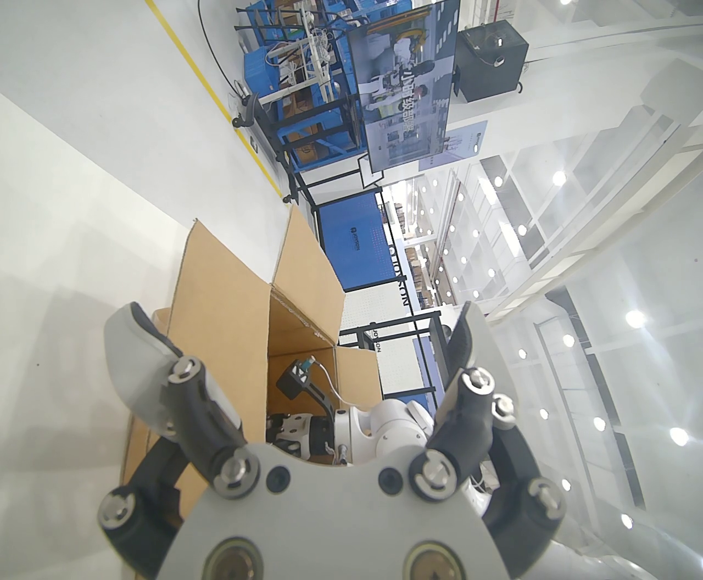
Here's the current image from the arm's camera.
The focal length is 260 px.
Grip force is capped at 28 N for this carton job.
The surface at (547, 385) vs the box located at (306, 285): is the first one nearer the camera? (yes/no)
no
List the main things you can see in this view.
A gripper, an open cardboard box, a white robot arm, a big screen, blue bins on a rack, a blue panel and ceiling lights.
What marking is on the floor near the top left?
There's a straight yellow line running across the floor.
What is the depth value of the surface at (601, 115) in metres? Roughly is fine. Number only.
3.0
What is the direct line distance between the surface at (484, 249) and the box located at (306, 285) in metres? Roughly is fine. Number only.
6.0
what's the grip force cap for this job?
28 N
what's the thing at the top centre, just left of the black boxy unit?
a large display screen
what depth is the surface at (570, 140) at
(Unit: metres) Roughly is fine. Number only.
3.6
